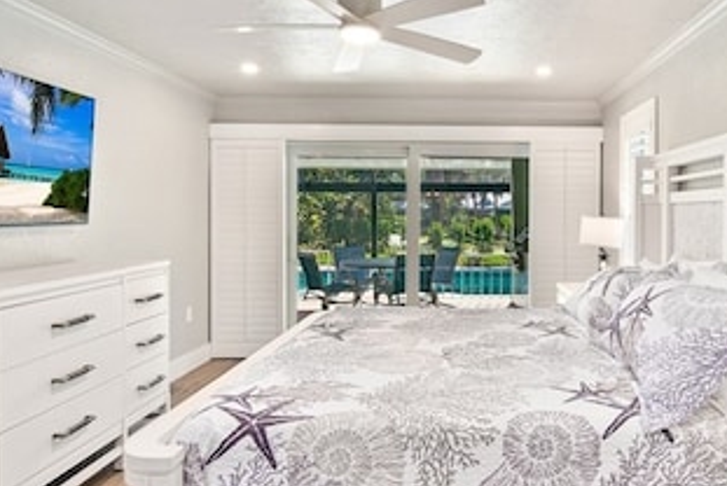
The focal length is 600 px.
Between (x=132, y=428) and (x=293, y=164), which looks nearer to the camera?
(x=132, y=428)

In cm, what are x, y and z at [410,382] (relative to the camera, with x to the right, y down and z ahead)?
(18, 48, 209)

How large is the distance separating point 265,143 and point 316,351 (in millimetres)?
3346

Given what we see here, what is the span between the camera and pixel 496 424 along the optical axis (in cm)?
168

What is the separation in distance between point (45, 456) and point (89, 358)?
446 millimetres

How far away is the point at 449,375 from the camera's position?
2.16m

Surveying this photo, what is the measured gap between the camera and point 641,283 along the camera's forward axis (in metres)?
2.53

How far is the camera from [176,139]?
5.03m

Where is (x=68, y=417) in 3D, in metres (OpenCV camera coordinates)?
(-1.25, 0.76, 2.93)

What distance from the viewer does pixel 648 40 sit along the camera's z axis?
3.32 meters

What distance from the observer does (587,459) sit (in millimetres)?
1603

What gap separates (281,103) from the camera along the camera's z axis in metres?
5.64

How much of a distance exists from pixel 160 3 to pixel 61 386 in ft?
6.15

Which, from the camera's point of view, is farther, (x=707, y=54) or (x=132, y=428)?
(x=132, y=428)

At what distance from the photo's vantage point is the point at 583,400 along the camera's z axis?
1.78 meters

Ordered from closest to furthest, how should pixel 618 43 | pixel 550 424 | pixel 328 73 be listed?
1. pixel 550 424
2. pixel 618 43
3. pixel 328 73

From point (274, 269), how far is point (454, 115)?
2.16m

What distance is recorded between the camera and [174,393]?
183 inches

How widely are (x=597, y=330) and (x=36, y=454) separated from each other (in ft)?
7.88

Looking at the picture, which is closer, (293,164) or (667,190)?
(667,190)

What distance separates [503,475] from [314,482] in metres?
0.52

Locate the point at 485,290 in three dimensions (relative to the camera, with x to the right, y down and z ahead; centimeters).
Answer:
(124, 47, 576)

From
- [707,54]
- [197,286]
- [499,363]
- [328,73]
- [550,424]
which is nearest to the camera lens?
[550,424]
